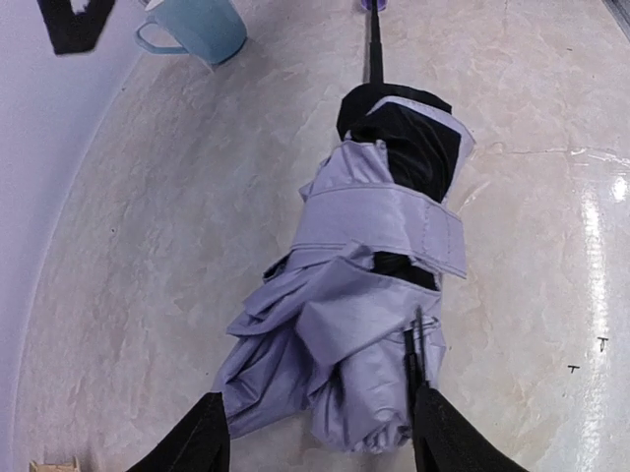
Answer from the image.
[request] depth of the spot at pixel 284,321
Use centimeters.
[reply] 13.0 centimeters from the camera.
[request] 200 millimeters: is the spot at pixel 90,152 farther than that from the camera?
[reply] Yes.
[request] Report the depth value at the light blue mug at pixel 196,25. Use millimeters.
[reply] Roughly 312 millimeters.
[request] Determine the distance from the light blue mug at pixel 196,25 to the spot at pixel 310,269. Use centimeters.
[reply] Straight line: 32.3 centimeters.
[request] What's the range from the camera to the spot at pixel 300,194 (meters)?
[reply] Approximately 0.234 meters.
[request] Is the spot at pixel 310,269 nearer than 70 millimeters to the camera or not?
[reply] No.
